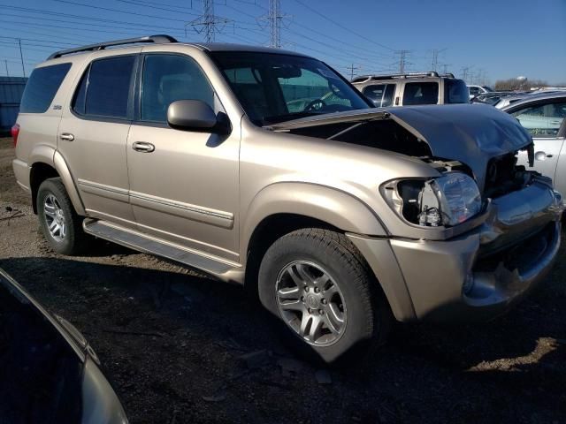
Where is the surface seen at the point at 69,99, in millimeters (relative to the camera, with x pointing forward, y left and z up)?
(4348, 1984, 1047)

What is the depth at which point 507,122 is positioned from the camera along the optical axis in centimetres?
326

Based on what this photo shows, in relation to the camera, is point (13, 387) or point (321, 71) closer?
point (13, 387)

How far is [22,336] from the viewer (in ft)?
5.20

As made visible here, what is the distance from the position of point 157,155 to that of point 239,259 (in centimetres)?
98

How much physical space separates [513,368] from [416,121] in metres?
1.58

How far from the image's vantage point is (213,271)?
3.16 m

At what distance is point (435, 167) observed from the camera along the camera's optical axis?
2414 mm

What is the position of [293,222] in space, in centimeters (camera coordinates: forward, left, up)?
(284, -6, -6)

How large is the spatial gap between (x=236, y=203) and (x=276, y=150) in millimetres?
454

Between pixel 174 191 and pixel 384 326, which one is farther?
pixel 174 191

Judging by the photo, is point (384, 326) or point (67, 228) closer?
point (384, 326)

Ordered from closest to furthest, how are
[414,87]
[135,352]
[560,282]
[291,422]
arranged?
1. [291,422]
2. [135,352]
3. [560,282]
4. [414,87]

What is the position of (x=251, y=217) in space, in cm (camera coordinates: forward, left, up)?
(288, 19, -4)

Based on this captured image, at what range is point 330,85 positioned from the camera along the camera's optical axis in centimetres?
401

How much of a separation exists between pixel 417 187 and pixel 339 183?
40cm

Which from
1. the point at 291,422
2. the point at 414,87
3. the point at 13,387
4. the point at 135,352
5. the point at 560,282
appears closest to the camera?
the point at 13,387

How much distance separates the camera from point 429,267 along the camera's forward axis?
226 cm

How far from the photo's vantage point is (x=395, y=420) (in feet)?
7.80

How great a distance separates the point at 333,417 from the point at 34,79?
183 inches

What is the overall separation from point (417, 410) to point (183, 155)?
2.13 metres

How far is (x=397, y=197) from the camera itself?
234 centimetres

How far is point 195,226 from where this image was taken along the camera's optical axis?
332cm
